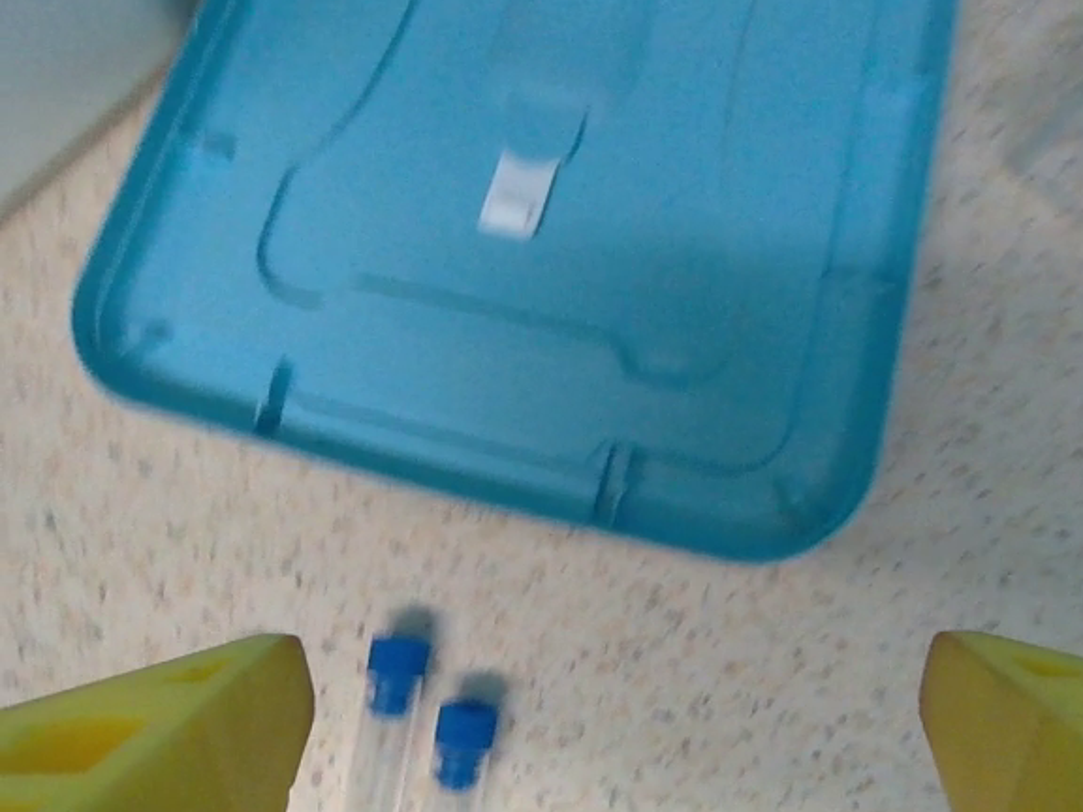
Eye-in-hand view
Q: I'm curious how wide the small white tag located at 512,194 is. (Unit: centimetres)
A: 1.9
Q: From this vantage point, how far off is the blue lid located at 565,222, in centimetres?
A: 23.4
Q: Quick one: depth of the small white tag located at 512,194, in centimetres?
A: 23.8
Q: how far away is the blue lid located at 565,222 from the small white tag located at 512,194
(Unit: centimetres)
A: 2.0
